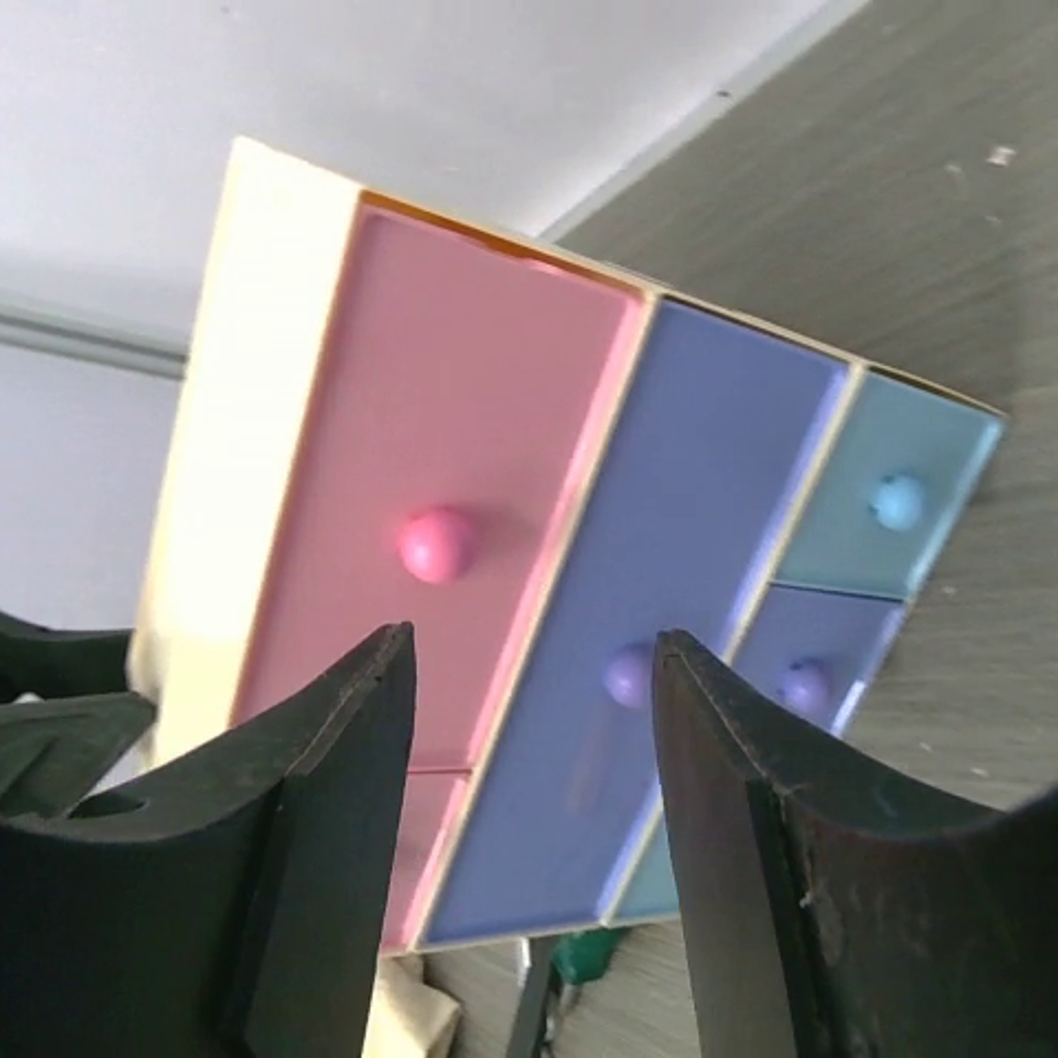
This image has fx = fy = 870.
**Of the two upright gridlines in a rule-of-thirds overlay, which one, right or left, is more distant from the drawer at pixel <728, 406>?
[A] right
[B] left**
B

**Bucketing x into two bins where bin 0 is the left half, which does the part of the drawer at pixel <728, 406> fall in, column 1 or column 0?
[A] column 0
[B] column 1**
B

